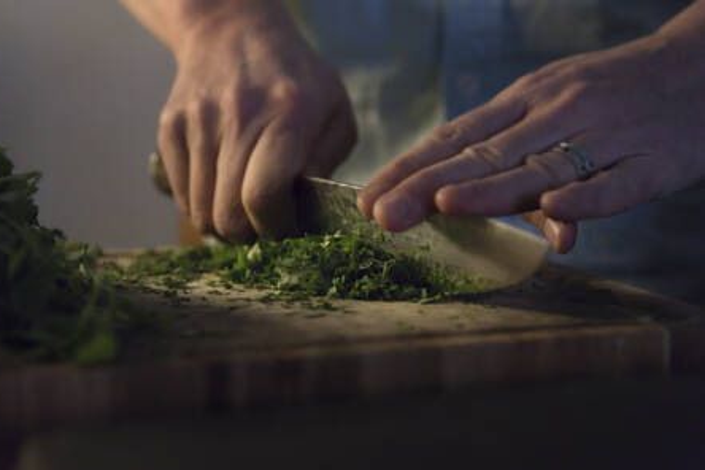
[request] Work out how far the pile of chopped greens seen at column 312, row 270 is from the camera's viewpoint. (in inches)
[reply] Roughly 22.4 in
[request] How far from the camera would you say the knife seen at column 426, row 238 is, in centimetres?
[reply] Roughly 54.9 cm
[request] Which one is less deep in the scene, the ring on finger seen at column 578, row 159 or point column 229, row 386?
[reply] Point column 229, row 386
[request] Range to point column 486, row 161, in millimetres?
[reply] Roughly 539 mm
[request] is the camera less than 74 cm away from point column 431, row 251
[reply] Yes
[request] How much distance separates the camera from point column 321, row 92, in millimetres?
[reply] Roughly 697 mm
